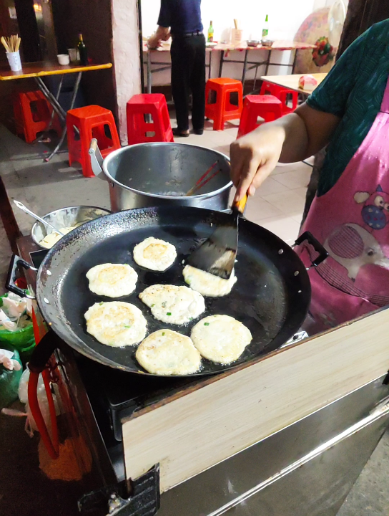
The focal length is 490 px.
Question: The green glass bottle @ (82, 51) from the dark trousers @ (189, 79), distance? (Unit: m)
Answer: 1.01 metres

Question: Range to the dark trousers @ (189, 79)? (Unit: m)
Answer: 4.17 metres

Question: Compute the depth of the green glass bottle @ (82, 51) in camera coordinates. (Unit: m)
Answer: 3.51 metres

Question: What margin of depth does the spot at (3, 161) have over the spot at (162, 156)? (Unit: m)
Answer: 2.16 metres

